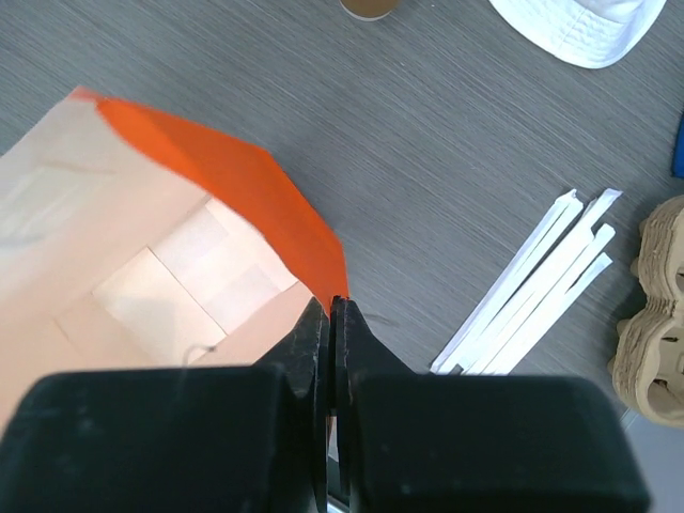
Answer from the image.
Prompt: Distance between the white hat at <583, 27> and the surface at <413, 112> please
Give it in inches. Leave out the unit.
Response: 6.9

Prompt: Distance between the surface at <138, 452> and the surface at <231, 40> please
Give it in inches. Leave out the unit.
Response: 17.5

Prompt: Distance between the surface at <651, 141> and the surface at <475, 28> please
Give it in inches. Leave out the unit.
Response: 8.6

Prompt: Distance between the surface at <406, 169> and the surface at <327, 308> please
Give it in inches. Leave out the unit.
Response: 12.5

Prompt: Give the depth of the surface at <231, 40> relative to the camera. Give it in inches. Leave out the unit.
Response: 15.8

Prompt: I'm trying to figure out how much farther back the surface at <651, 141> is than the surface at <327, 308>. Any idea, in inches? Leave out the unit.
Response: 11.9

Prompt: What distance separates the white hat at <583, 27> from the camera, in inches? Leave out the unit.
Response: 15.4

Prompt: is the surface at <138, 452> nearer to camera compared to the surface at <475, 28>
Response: Yes.

